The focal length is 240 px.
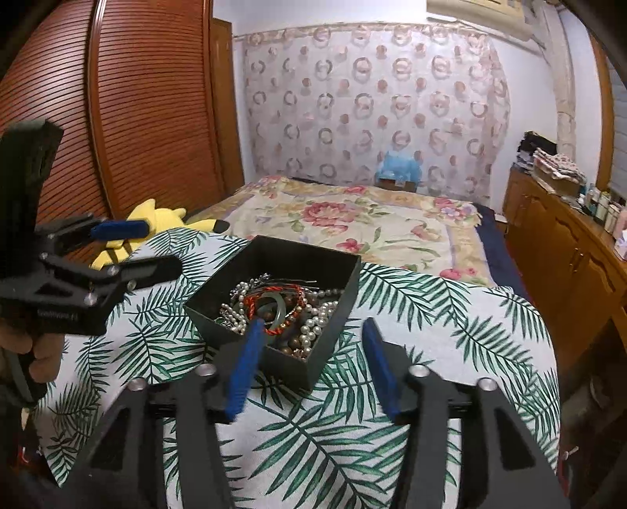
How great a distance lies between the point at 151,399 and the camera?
59mm

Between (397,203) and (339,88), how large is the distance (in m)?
1.20

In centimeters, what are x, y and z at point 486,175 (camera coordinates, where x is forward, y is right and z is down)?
(149.6, 141.6, -72.0)

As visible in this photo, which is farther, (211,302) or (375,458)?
(211,302)

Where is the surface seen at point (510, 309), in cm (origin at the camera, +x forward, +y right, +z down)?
(22.4, 25.0, 5.7)

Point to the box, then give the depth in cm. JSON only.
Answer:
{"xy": [336, 313], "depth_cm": 19.3}

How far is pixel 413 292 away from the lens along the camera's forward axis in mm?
267

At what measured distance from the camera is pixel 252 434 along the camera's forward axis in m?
0.15

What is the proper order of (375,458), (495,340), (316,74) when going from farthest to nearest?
(316,74)
(495,340)
(375,458)

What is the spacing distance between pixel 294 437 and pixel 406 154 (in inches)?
80.43

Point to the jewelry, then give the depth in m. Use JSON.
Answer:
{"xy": [274, 309], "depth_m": 0.226}

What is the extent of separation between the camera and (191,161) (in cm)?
107.1

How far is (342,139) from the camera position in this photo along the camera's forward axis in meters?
1.83

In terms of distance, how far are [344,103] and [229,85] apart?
107.3 centimetres

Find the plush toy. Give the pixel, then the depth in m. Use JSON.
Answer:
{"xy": [156, 222], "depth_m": 0.643}

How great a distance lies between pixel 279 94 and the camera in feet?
5.71

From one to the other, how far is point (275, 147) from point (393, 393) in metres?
2.33

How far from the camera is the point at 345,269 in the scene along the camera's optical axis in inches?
9.85

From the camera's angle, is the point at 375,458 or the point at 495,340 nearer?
the point at 375,458

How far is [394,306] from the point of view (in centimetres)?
25.3
